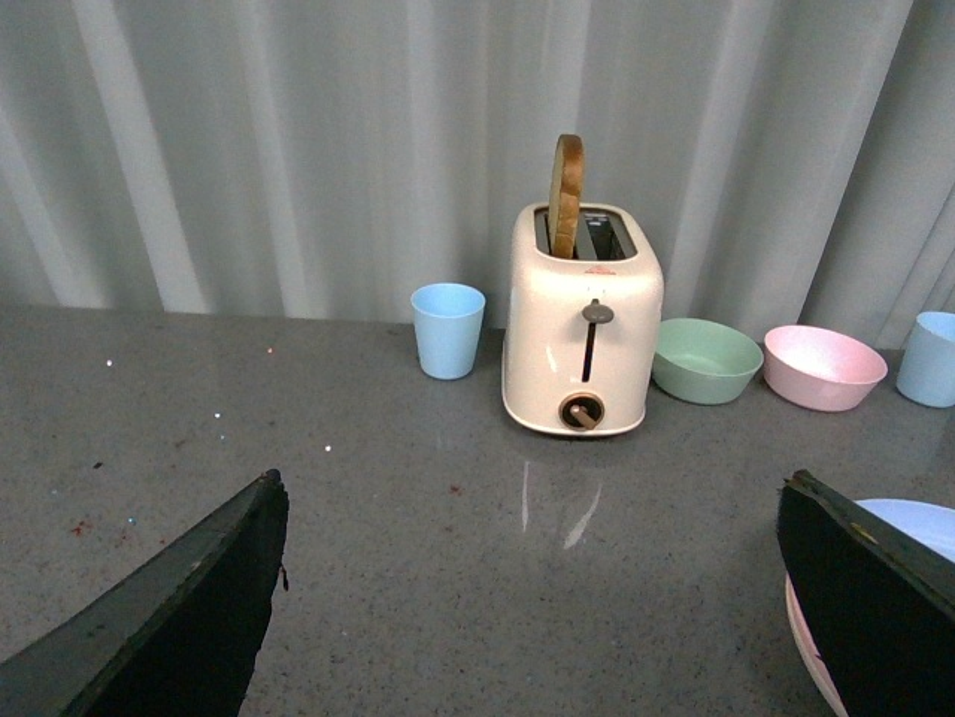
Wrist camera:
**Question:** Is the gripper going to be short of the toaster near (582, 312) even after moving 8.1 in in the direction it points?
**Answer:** yes

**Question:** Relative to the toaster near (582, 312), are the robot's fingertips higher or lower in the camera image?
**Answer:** The robot's fingertips are lower in the camera image.

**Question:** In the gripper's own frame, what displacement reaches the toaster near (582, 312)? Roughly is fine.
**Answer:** Move the gripper 7 cm to the right, 13 cm down and 35 cm forward.

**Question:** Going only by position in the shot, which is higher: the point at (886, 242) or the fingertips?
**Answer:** The point at (886, 242) is higher in the shot.

